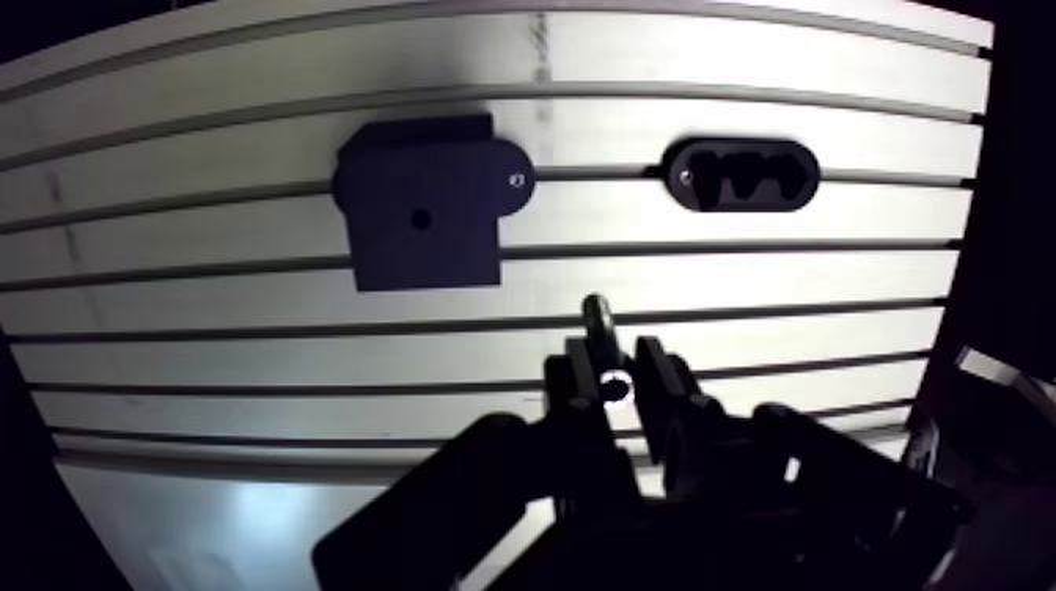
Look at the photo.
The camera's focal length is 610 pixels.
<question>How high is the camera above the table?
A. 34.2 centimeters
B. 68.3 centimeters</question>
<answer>A</answer>
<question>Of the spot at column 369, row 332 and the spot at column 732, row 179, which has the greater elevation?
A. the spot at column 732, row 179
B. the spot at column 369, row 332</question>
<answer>A</answer>
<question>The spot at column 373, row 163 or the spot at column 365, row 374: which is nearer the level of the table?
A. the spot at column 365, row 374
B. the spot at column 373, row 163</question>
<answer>A</answer>
